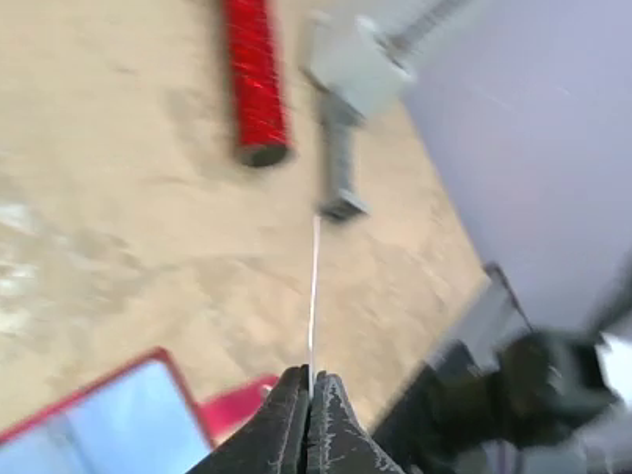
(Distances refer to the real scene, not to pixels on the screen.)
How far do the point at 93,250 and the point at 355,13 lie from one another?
0.365m

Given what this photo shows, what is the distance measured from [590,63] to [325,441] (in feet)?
2.222

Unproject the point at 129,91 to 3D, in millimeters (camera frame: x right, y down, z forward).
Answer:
(-122, -94, 414)

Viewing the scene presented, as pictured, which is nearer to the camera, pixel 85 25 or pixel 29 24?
pixel 29 24

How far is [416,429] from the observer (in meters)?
0.495

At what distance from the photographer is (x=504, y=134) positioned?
728 millimetres

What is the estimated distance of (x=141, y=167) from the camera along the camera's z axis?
0.396m

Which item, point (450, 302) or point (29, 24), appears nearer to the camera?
point (29, 24)

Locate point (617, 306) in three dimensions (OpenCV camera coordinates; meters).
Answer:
(0.120, 0.028, 0.236)

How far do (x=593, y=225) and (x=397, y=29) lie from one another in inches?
13.24

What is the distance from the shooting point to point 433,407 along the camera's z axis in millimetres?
514

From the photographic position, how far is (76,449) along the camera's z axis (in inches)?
11.17

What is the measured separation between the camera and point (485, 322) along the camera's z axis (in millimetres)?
696

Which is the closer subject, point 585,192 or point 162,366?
point 162,366

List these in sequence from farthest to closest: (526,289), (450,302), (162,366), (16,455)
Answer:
(526,289)
(450,302)
(162,366)
(16,455)

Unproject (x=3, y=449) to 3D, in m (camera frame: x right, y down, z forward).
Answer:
(-0.135, 0.092, 0.263)

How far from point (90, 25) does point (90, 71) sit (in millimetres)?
37

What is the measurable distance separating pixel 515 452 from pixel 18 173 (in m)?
0.544

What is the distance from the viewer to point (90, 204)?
1.168 ft

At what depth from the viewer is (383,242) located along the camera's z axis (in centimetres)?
59.3

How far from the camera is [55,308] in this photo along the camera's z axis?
0.315 m

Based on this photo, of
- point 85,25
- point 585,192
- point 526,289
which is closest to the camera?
point 85,25

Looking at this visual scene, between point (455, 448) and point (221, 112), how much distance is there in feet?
1.106
